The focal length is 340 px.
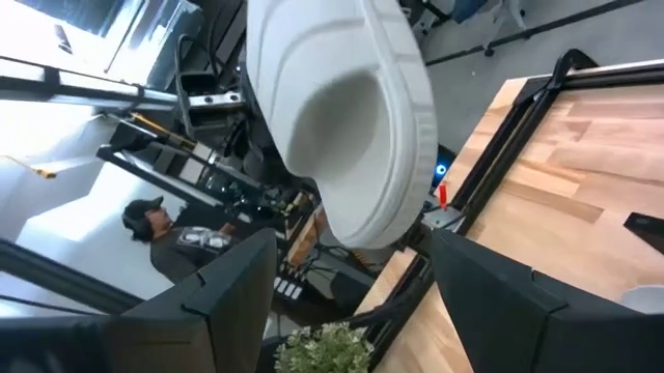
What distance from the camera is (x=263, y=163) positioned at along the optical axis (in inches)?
13.23

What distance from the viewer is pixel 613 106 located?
0.490 meters

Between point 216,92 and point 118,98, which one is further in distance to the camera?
point 118,98

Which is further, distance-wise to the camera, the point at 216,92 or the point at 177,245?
the point at 177,245

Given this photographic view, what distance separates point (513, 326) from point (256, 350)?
0.195 feet

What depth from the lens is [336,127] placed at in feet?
0.587

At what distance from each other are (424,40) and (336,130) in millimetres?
4966

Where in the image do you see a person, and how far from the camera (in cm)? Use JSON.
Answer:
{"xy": [156, 233], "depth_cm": 210.2}

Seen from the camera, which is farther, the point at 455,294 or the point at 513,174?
the point at 513,174

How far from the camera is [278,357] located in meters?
0.548

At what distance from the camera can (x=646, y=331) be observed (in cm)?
4.1

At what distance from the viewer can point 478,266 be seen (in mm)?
77

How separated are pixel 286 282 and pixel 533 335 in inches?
71.29

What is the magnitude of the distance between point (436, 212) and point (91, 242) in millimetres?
3853

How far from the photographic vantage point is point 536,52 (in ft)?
7.312

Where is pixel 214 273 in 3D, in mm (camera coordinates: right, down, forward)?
(-26, 20, 76)

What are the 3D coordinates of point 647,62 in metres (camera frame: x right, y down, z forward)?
(0.447, -0.170, 0.470)

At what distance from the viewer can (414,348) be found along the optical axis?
600 mm
